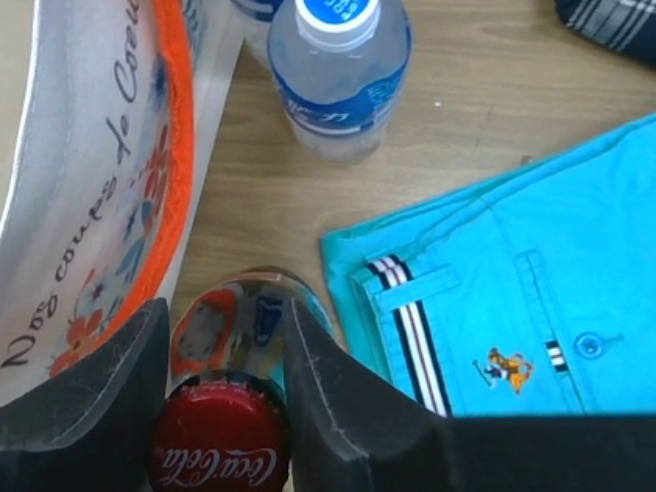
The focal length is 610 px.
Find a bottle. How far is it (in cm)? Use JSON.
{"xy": [340, 36], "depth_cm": 21.9}
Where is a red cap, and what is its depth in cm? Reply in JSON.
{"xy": [218, 463], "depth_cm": 10.3}
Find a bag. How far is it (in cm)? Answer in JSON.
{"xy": [136, 35], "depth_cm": 25.2}
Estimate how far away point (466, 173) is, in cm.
40.4
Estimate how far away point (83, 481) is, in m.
0.063
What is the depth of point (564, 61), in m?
0.397
